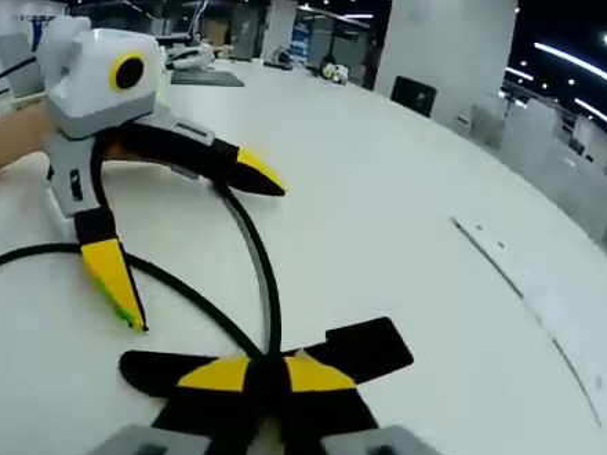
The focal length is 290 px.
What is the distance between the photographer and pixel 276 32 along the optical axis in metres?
5.26

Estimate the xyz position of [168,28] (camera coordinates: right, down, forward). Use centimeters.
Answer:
(-263.9, -415.6, 448.2)

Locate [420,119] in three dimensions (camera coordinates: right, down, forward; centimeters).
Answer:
(41.4, -36.6, 90.2)

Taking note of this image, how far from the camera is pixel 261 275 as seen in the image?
17.2cm

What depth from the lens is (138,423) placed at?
0.08 metres

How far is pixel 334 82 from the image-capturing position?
1.20m

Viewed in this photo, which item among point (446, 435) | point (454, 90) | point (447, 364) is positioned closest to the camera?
point (446, 435)

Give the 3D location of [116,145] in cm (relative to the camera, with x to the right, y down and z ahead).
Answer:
(-14.1, -6.3, 18.2)

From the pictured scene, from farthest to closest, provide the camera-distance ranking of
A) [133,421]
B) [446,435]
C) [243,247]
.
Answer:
[243,247]
[446,435]
[133,421]

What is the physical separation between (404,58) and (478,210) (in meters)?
2.90

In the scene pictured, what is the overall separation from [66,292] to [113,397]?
0.07m

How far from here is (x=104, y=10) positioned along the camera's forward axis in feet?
12.04

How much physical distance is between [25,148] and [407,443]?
0.31m

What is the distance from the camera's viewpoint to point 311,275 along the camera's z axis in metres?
0.18

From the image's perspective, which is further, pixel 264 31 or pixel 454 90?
pixel 264 31

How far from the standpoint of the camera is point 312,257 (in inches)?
7.70

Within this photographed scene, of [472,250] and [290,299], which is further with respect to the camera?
[472,250]

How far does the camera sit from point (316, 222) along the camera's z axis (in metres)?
0.23

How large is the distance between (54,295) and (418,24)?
3.31 metres

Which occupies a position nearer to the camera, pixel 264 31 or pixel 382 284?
pixel 382 284

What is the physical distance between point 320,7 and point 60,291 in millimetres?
6699

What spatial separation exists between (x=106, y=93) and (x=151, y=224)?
0.313 ft

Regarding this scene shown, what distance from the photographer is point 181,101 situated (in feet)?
1.55
